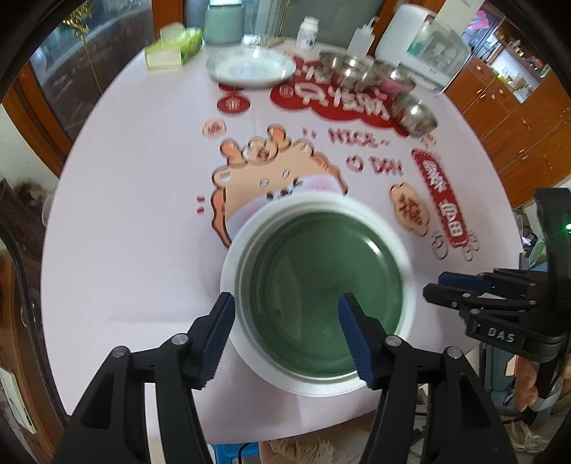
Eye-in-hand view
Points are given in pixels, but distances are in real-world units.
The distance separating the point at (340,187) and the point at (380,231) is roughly 8 cm.
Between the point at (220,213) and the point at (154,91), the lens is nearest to the point at (220,213).
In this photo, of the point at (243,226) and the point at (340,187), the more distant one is the point at (340,187).
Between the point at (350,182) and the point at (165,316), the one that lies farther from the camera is the point at (350,182).
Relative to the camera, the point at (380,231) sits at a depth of 25 cm.
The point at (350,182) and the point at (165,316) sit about 29 cm from each other.
